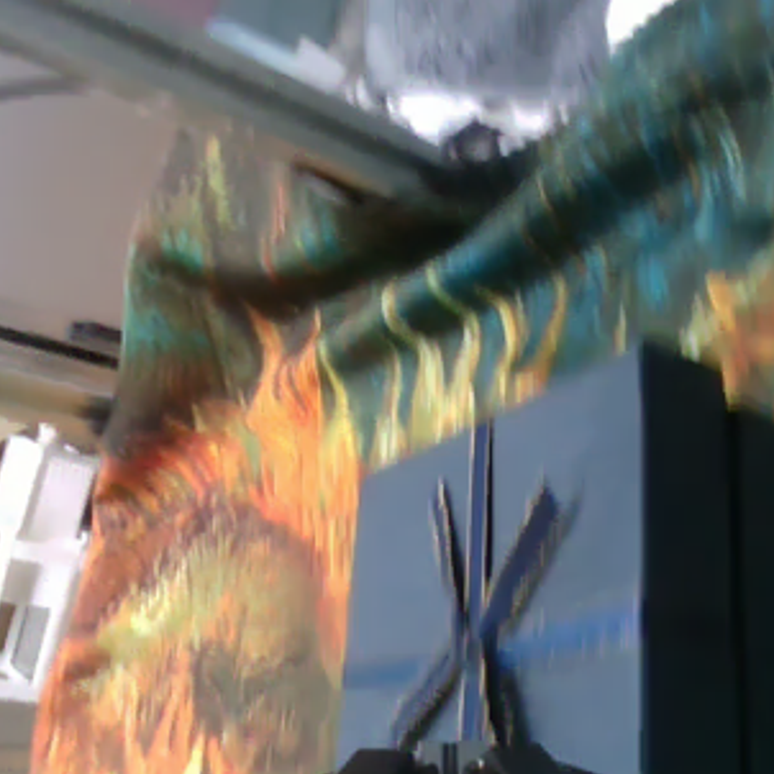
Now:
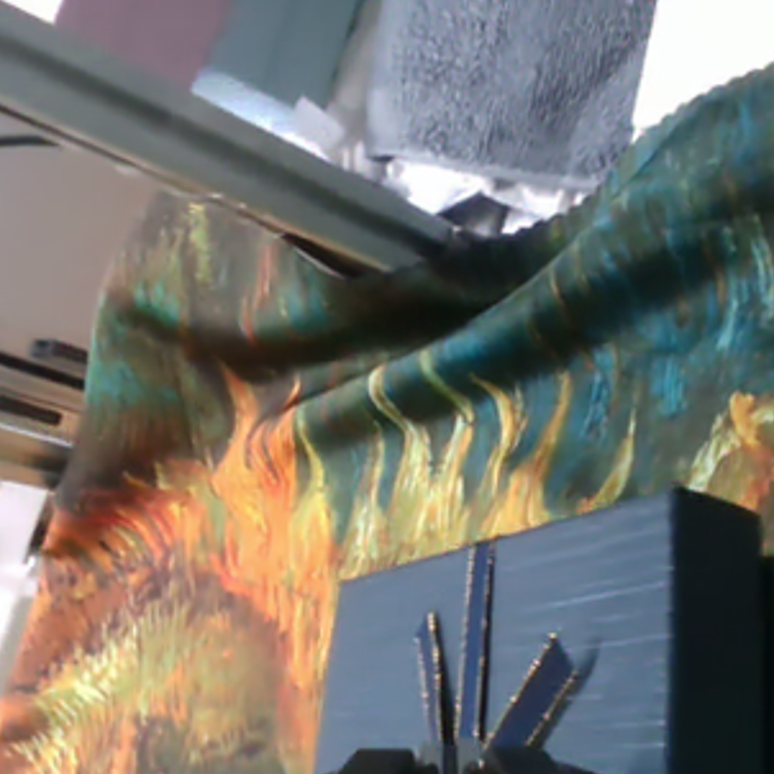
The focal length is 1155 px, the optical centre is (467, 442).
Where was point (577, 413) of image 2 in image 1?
[573, 316]
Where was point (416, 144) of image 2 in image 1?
[412, 74]
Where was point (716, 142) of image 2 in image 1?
[679, 42]
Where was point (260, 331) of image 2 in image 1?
[279, 267]
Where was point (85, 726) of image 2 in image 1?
[144, 658]
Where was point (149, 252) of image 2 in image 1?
[172, 200]
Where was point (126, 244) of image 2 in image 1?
[150, 194]
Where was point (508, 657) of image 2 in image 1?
[509, 514]
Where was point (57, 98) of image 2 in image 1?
[73, 49]
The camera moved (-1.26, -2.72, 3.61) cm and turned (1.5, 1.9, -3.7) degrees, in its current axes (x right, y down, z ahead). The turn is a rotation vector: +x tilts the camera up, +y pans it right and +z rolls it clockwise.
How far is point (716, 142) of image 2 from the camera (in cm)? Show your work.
Match in image 1: (679, 42)
Lens distortion: small
With the camera's turn undone = (679, 42) rotated by (-1.5, -1.9, 3.7) degrees = (662, 91)
Parallax in x = 662 - 716 = -54 px
Pixels from centre = 662 - 467 = 195 px
Depth = (focal length * move right - pixels from centre * move ahead) / parallax = (1155 * (-1.26) - 195 * 3.61) / (-54) = (-1455.3 - 703.95) / (-54) = -2159.25 / (-54) = 40.0 cm
